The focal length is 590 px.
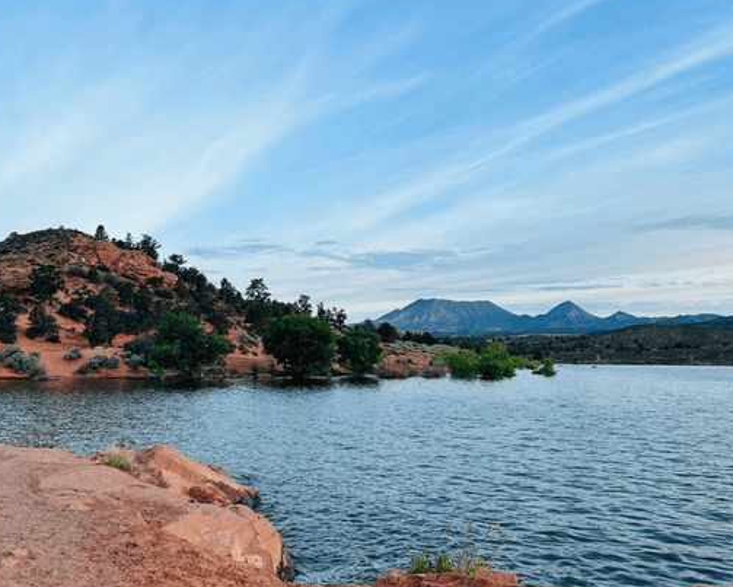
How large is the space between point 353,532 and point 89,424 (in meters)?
25.9

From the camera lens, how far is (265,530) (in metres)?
15.6

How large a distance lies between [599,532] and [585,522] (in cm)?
107

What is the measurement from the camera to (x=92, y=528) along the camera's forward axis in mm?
12846

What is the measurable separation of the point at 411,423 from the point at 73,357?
5267 cm

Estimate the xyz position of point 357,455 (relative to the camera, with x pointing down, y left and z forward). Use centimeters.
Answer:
(860, 51, 3135)

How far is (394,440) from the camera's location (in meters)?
36.0

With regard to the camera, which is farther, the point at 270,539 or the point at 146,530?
the point at 270,539

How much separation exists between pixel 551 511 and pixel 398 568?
7980mm

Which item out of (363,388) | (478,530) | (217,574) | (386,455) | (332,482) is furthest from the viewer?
(363,388)

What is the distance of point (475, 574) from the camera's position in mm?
11852

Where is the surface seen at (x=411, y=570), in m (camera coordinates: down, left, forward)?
(6.56, -1.04, 14.09)

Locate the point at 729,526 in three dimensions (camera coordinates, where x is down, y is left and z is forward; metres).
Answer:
(7.50, -11.58, 19.77)

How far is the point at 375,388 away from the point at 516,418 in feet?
98.0

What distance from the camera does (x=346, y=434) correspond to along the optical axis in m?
38.1

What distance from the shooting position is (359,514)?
68.0 ft

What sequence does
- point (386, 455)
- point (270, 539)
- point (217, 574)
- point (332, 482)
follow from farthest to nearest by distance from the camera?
point (386, 455), point (332, 482), point (270, 539), point (217, 574)

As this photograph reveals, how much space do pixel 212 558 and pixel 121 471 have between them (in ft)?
30.2

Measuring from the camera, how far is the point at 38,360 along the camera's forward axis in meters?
69.5

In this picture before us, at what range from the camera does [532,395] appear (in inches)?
2706

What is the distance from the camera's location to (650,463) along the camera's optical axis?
2967 centimetres

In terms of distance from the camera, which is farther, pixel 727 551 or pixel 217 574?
pixel 727 551

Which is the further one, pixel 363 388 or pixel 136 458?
pixel 363 388
